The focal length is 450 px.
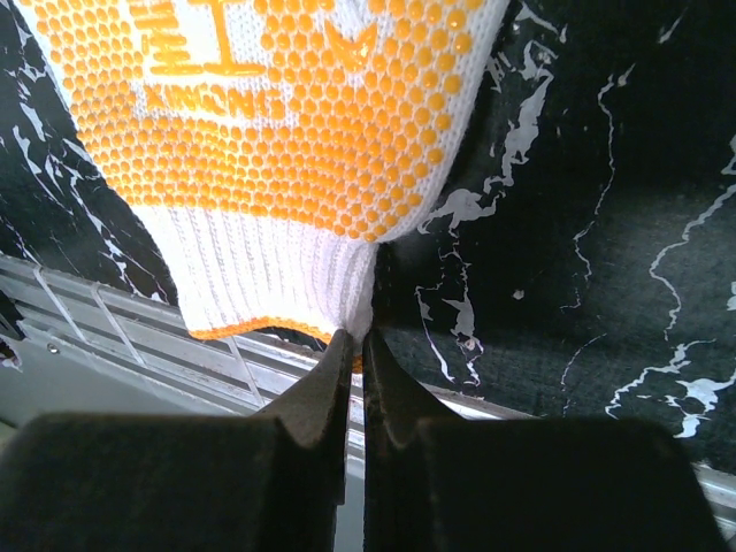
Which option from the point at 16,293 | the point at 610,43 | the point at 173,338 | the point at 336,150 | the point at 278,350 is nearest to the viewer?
the point at 610,43

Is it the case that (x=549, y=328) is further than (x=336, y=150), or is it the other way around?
(x=549, y=328)

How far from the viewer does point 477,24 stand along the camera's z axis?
8.3cm

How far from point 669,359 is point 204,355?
0.203 m

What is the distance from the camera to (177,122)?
0.398 ft

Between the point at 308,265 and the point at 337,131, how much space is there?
42 millimetres

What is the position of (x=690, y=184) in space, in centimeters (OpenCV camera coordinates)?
(6.4, -1.9, 8.8)

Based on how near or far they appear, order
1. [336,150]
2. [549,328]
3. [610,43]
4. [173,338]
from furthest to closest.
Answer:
[173,338]
[549,328]
[336,150]
[610,43]

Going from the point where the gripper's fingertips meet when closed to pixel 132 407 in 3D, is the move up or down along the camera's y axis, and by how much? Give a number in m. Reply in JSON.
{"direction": "down", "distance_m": 0.075}

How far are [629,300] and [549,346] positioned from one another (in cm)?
2.8

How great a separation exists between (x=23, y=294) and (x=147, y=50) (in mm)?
252

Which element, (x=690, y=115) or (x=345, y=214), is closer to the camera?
(x=690, y=115)

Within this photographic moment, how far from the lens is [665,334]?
11.2 cm

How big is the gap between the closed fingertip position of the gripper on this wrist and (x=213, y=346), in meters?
0.105

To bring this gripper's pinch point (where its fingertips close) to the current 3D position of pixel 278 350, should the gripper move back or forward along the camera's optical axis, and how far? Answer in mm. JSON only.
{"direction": "forward", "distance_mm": 48}

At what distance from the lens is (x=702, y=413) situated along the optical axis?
0.123 metres

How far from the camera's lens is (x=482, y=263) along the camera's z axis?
0.401ft

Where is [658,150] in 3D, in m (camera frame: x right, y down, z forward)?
(0.056, -0.026, 0.087)

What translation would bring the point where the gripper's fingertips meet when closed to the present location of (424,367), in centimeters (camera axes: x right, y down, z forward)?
(2.2, 1.1, 1.2)

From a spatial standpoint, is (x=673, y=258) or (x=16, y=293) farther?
(x=16, y=293)

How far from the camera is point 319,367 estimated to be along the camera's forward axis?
4.20 inches

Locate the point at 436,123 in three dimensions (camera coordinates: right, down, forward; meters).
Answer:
(0.014, -0.033, 0.094)

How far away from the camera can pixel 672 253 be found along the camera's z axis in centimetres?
9.9

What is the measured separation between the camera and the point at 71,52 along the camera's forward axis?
12.2 cm

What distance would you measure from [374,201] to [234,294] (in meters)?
0.065

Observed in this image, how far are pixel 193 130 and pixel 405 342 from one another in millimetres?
93

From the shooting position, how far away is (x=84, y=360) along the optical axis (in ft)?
1.039
